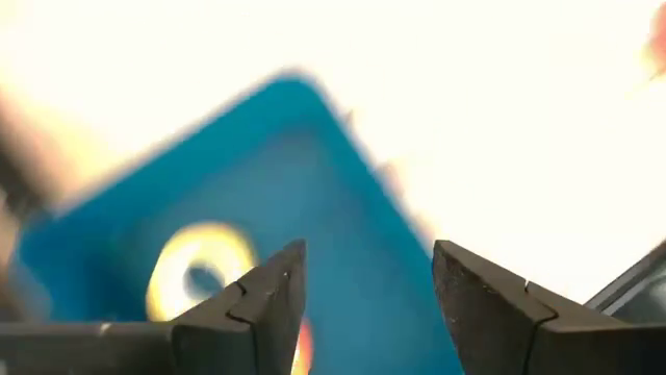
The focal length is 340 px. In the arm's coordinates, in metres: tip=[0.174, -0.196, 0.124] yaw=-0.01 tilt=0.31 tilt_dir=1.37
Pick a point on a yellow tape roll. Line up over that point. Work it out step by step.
Yellow tape roll: at (199, 273)
Going straight down, the gripper lands at: (339, 208)
Gap right in the picture ~ -0.099 m
Gap up in the picture ~ -0.044 m
Picture right, in the arm's axes = (cos(yaw), sin(yaw)) = (cos(-0.01), sin(-0.01)) = (1.000, -0.010)
Picture up, in the arm's axes = (-sin(yaw), cos(yaw)) = (0.010, 1.000)
Move = gap right * picture right + gap up * picture up = -0.099 * (1.000, -0.010) + (-0.044) * (0.010, 1.000) = (-0.099, -0.043) m
Target = tip + move = (0.174, -0.196) + (-0.099, -0.043) = (0.075, -0.239) m
Distance to move = sqrt((-0.099)**2 + (-0.043)**2) = 0.108 m
Lined up to begin with (within 0.02 m)? 0.108 >= 0.02, so no
